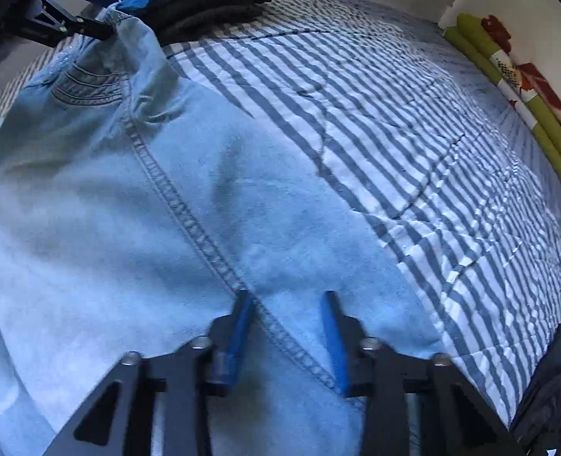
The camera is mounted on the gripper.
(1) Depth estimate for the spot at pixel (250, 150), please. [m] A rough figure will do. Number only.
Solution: 0.14
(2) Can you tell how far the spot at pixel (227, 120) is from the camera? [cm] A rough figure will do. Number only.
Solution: 15
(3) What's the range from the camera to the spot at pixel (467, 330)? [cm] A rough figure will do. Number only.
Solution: 13
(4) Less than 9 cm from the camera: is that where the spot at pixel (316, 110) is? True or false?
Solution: false
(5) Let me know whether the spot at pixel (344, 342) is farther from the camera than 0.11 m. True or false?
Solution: false
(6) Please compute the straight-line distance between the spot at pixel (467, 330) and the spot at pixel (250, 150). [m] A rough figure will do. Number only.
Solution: 0.20
